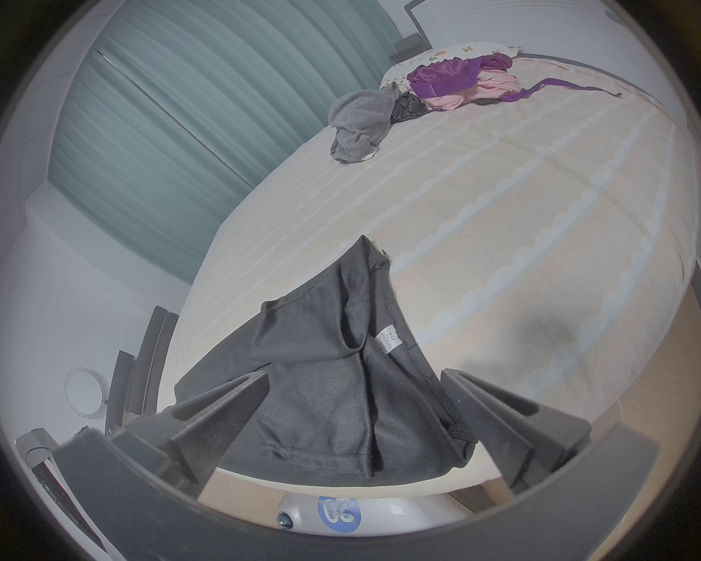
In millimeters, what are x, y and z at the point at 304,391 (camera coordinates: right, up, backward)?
(-43, -103, -160)

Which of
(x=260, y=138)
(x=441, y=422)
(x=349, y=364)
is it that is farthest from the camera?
(x=260, y=138)

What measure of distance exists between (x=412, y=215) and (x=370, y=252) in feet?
0.23

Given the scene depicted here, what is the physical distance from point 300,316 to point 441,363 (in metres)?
0.15

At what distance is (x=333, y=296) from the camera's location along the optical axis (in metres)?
0.19

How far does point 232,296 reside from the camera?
0.40 m

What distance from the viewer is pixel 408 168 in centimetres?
25.9

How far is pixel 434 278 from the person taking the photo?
0.16 meters

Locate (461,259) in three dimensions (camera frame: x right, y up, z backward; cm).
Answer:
(9.8, 1.9, -15.2)

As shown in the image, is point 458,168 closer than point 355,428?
No

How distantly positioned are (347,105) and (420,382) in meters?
0.55

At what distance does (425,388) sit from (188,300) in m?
1.07

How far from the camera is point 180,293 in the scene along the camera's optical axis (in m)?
1.85

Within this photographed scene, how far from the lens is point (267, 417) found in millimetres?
166

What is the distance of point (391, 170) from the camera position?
0.924 ft

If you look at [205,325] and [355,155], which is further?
[205,325]

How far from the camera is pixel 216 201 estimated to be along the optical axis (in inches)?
55.57

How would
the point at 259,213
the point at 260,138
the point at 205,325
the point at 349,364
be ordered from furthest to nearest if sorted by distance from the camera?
the point at 260,138 > the point at 259,213 > the point at 205,325 > the point at 349,364

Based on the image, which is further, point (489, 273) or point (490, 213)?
point (490, 213)

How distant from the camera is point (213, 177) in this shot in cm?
124.9

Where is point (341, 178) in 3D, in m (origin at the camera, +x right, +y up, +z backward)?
(-0.018, 0.214, -0.367)

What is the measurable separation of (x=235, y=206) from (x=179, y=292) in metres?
1.40

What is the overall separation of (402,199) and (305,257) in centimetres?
16.6
